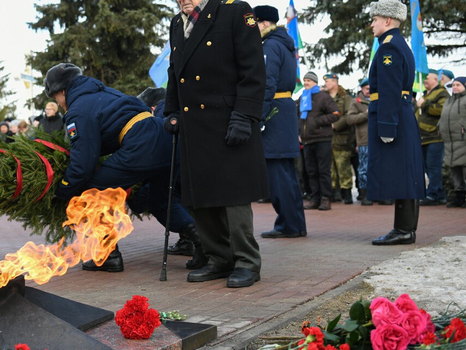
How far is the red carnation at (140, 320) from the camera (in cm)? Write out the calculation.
Edges: (124, 303), (151, 336)
Actual size: about 19.8 cm
Size in pixels = sqrt((151 - 124)^2 + (336 - 303)^2) = 43 px
Focal length: about 650 px
Distance = focal length * actual size / size in pixels = 650 * 19.8 / 43 = 299.3 cm
